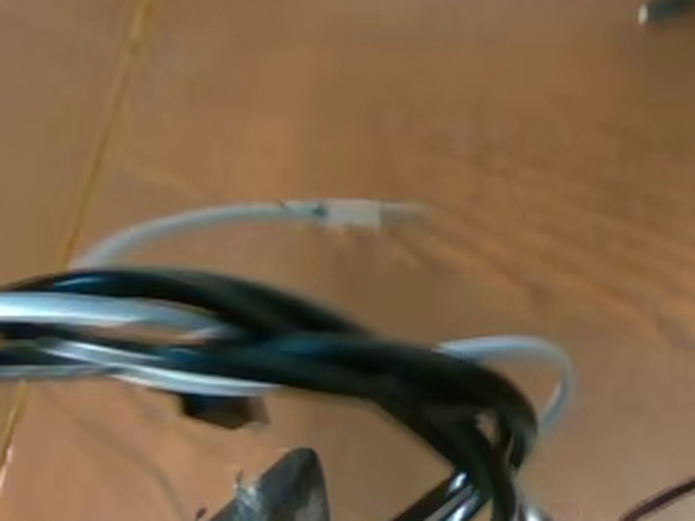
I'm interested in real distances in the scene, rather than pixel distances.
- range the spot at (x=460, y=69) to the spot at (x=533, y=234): 13.8 cm
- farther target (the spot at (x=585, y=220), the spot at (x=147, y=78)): The spot at (x=147, y=78)
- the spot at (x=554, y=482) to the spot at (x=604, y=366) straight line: 6.4 cm
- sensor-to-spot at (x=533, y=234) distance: 41.7 cm
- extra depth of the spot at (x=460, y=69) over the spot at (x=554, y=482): 12.0 cm
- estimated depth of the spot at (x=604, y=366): 36.4 cm
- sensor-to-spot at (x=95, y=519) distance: 76.8 cm
